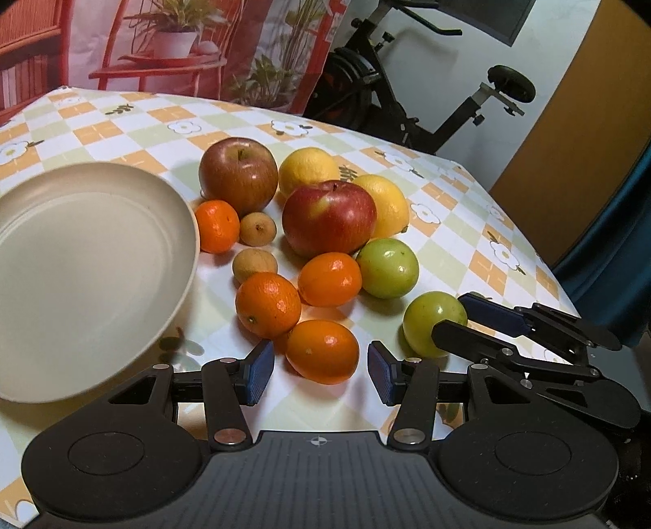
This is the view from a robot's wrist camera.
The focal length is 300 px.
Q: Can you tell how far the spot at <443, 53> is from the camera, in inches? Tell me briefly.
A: The distance from the camera to the spot at <443, 53> is 42.5 inches.
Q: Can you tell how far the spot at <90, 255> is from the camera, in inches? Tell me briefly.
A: The distance from the camera to the spot at <90, 255> is 6.4 inches.
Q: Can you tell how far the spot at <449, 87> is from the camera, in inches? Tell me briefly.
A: The distance from the camera to the spot at <449, 87> is 45.2 inches.
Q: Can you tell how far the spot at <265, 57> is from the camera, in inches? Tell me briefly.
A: The distance from the camera to the spot at <265, 57> is 34.6 inches.
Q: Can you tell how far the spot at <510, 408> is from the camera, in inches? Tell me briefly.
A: The distance from the camera to the spot at <510, 408> is 2.5 inches.
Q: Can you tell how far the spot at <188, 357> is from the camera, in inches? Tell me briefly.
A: The distance from the camera to the spot at <188, 357> is 6.1 inches.
